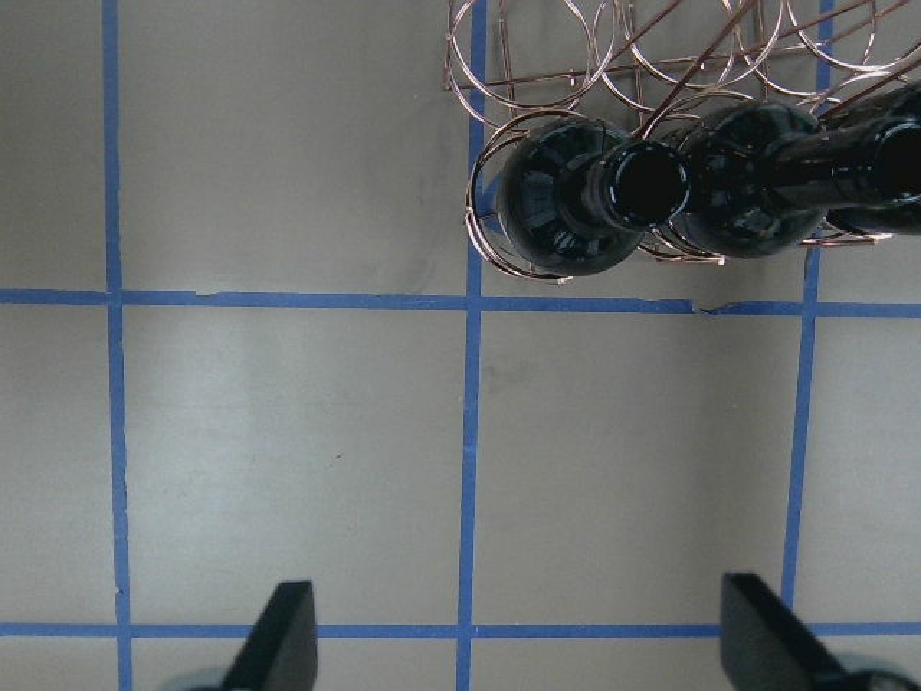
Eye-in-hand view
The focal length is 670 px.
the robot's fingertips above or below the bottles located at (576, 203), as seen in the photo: Below
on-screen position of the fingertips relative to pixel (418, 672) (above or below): Above
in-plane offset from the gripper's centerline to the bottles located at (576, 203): Right 0.032 m; up 0.105 m
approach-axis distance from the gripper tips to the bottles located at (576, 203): 0.111 m
